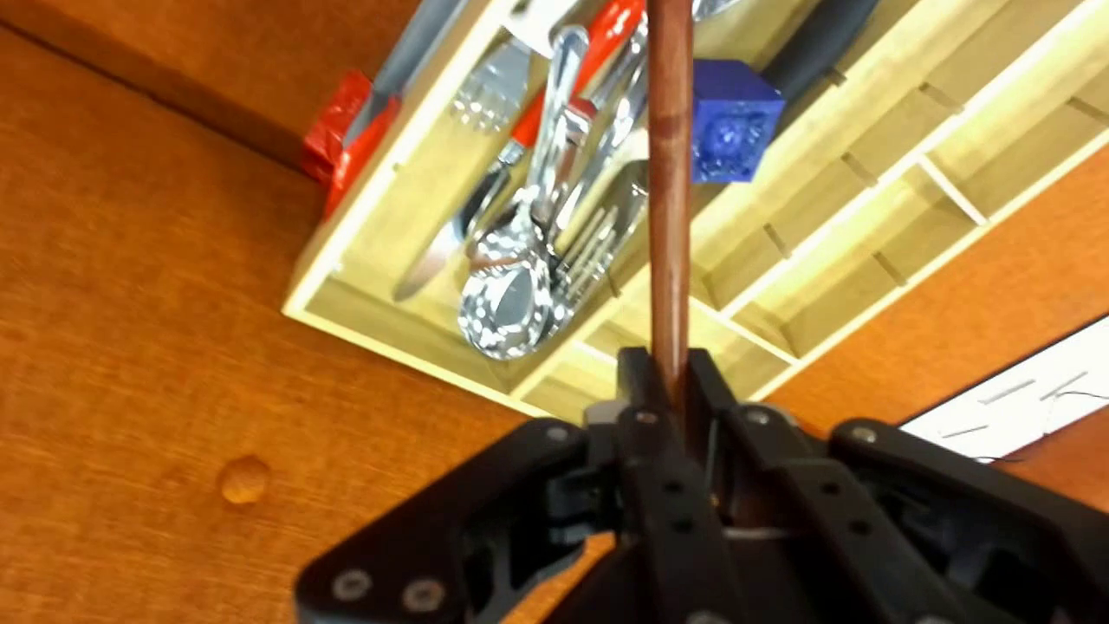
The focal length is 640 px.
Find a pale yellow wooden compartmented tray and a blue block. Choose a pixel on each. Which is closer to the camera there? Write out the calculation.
Pale yellow wooden compartmented tray: at (953, 115), depth ≈ 31.5 cm
Blue block: at (737, 102), depth ≈ 27.8 cm
Depths: 27.8 < 31.5
Closer to the camera: blue block
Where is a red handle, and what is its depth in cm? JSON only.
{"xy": [610, 37], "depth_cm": 28.6}
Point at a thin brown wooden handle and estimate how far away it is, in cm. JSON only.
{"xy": [671, 105], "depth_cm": 14.5}
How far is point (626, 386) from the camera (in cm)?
15.3
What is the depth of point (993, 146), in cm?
37.3
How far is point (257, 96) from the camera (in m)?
0.424
